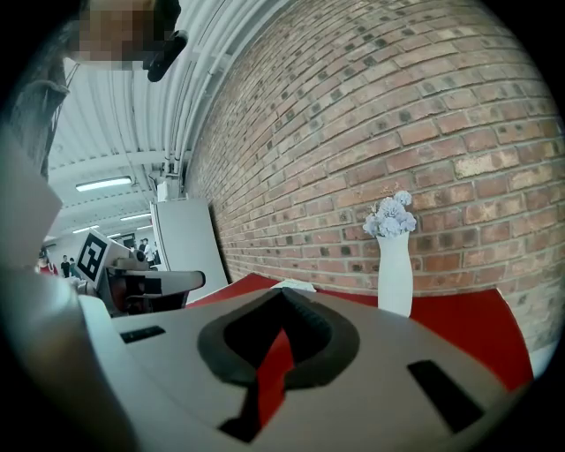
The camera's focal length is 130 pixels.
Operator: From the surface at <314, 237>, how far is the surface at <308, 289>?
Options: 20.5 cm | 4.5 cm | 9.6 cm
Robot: 20.5 cm
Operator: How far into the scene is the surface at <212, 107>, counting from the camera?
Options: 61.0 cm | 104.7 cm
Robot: 104.7 cm
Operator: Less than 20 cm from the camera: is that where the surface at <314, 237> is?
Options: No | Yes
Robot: No
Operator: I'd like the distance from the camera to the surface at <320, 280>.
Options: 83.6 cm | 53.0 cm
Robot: 53.0 cm
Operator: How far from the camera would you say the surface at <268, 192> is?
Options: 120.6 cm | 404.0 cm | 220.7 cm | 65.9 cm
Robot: 65.9 cm
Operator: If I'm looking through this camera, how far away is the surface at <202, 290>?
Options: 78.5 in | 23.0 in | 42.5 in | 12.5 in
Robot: 42.5 in
